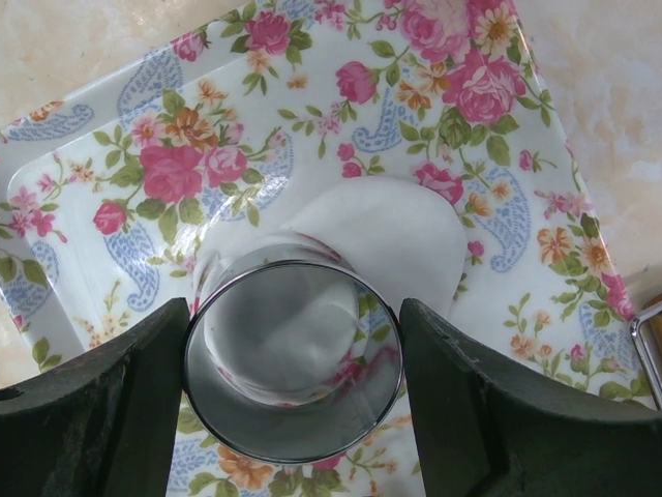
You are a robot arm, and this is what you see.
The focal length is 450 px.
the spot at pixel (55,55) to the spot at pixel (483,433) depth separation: 8 cm.
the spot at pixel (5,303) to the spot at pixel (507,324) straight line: 20 cm.
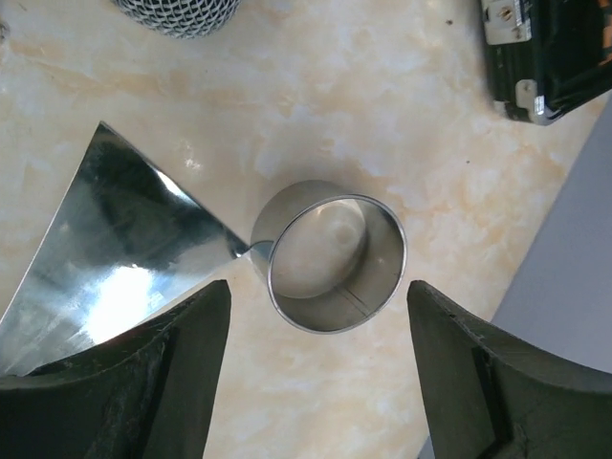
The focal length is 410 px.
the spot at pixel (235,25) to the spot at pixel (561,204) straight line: 27 cm.
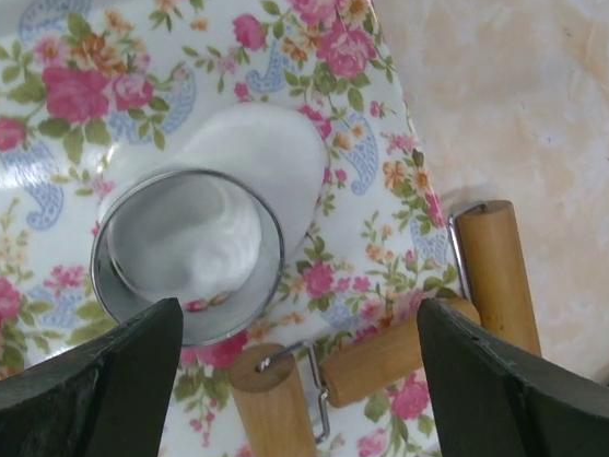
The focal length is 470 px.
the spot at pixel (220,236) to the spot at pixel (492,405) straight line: 15 cm.
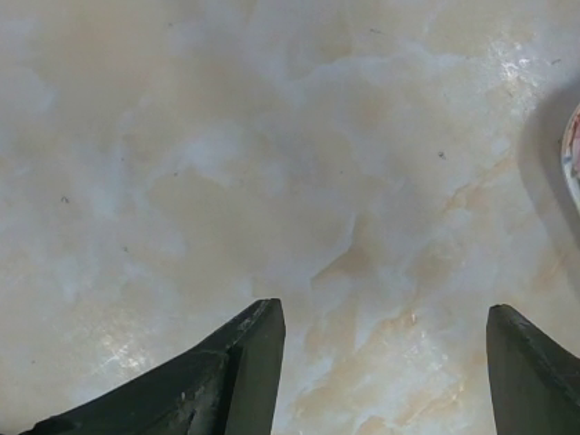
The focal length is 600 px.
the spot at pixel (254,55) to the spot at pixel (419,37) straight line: 5 cm.
